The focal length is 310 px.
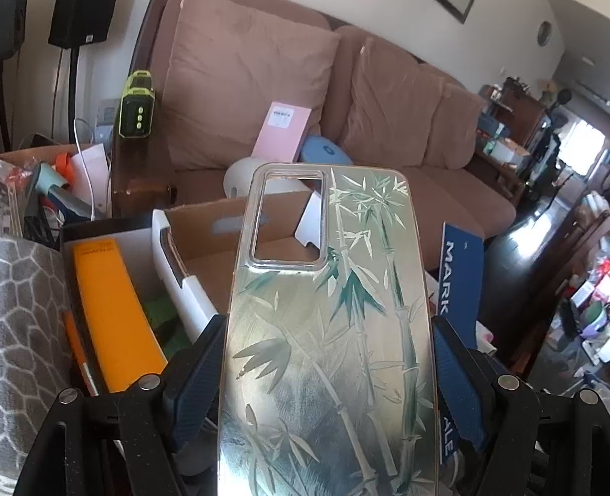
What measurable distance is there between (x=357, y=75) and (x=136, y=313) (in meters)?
1.123

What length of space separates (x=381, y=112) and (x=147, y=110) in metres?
0.935

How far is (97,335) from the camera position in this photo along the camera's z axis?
0.139 meters

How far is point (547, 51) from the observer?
2.071m

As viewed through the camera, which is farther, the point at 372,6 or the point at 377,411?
the point at 372,6

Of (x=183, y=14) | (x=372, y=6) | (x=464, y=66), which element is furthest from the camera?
(x=464, y=66)

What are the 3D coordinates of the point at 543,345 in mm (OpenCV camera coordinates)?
(724, 309, 703)

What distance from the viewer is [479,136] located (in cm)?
185.0

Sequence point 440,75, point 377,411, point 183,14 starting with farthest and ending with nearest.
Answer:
point 440,75
point 183,14
point 377,411

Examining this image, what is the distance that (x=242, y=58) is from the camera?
704 millimetres

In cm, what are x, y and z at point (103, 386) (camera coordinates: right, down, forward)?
(-10.0, 6.8, 11.6)

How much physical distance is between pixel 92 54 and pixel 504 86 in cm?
296.5

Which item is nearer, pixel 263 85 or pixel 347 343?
pixel 347 343

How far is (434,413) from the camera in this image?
87 millimetres

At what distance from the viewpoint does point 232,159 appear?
0.769m

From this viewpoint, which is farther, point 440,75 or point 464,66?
point 464,66

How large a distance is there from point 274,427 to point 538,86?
12.807 ft

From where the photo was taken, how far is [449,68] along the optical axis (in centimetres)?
158.1

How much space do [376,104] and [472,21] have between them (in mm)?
1230

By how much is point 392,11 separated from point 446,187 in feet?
2.977

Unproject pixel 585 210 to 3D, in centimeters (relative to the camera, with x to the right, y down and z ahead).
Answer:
(171.6, -22.1, 129.9)

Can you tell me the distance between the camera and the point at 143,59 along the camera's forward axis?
727mm

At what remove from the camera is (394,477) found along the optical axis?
7.7 centimetres
